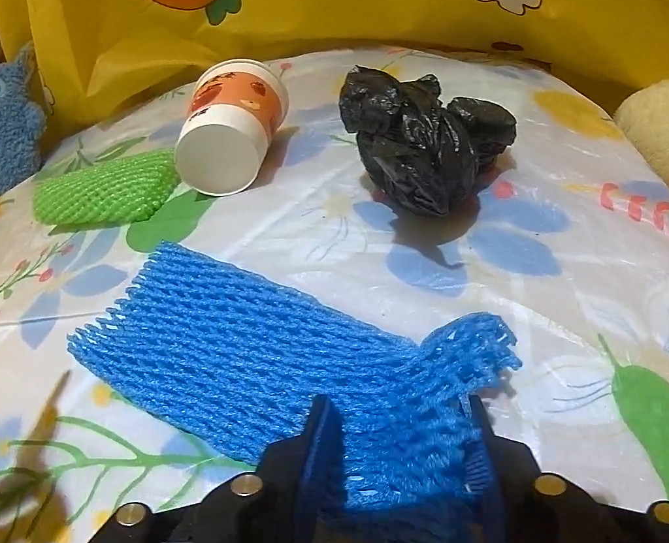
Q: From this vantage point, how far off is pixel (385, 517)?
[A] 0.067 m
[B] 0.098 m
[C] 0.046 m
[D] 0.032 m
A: B
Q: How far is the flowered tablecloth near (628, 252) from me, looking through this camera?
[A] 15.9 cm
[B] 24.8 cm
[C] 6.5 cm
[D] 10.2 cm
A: A
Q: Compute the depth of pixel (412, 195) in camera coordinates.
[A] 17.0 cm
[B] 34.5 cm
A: A
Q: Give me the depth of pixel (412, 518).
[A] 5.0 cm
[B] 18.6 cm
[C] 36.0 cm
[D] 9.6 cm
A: D
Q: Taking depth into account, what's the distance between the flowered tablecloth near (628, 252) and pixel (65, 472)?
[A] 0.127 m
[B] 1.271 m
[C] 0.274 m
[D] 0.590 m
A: C
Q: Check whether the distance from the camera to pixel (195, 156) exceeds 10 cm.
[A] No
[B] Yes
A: B
